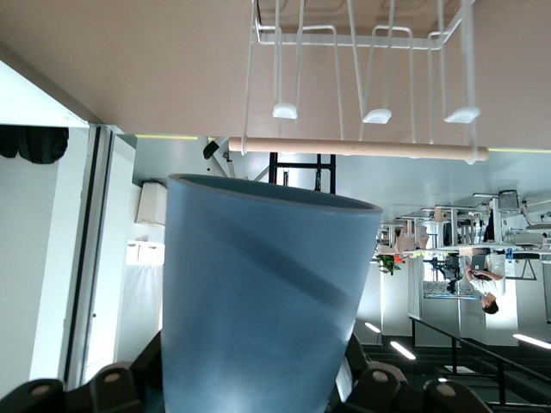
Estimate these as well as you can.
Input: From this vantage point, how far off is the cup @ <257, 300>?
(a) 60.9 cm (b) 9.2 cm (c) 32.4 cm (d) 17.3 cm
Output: (b) 9.2 cm
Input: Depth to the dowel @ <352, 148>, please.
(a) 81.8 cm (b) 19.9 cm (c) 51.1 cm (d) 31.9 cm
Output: (d) 31.9 cm
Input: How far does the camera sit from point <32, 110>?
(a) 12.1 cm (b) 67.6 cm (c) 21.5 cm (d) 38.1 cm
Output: (b) 67.6 cm
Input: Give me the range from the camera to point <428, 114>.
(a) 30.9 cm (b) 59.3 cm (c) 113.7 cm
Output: (b) 59.3 cm
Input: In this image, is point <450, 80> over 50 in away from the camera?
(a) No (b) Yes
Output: (a) No
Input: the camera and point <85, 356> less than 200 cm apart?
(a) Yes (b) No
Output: (a) Yes
